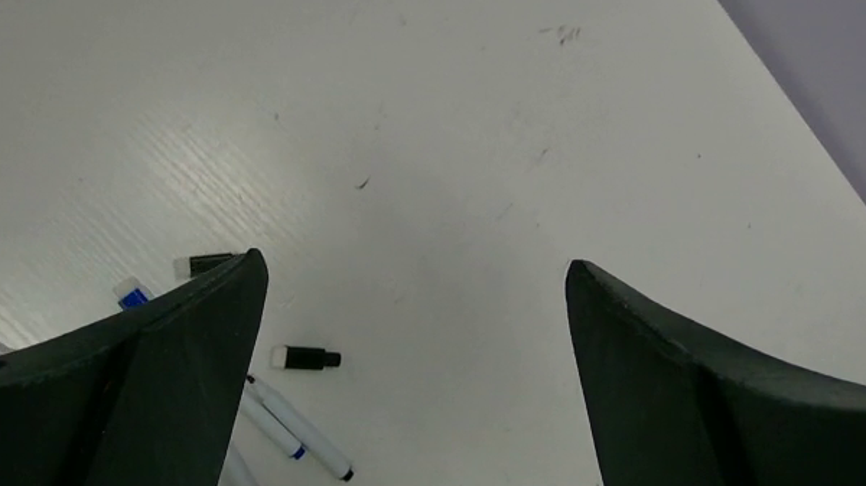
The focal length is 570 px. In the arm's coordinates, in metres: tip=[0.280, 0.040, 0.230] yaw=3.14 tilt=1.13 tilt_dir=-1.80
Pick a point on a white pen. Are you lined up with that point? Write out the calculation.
White pen: pixel (306, 433)
Spot straight below the gripper: (275, 295)
Offset right in the image ≈ 0.024 m
Offset up in the image ≈ -0.082 m
Image right, in the arm's axes = (cos(yaw), sin(yaw)) = (cos(3.14), sin(3.14)) = (-1.000, 0.002)
Image up, in the arm's axes = (-sin(yaw), cos(yaw)) = (-0.002, -1.000)
Move = offset right · image right + offset up · image up = 0.024 · (-1.000, 0.002) + (-0.082) · (-0.002, -1.000) = (-0.024, 0.082) m
Goal = tip + move = (0.280, 0.040) + (-0.024, 0.082) = (0.256, 0.122) m
Distance to move = √((-0.024)² + 0.082²) = 0.085 m
Lined up (within 0.02 m)? 0.085 ≥ 0.02, so no
